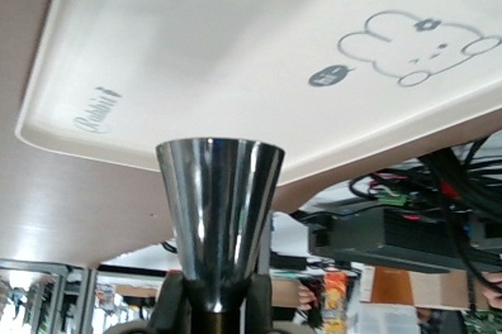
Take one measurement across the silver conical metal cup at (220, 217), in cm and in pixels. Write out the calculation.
Real span ≈ 4.9 cm
Endpoints: (220, 138), (220, 311)
Span in pixels = 311 − 138 = 173 px
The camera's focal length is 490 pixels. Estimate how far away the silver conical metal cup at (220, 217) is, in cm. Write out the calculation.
Distance = focal length × real span / span in pixels = 490 × 4.9 / 173 = 13.9 cm
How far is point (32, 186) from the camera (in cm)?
56.0
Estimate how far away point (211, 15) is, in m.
0.213
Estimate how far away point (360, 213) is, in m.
0.541
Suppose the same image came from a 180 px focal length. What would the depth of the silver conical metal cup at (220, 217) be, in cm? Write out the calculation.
Distance = focal length × real span / span in pixels = 180 × 4.9 / 173 = 5.1 cm
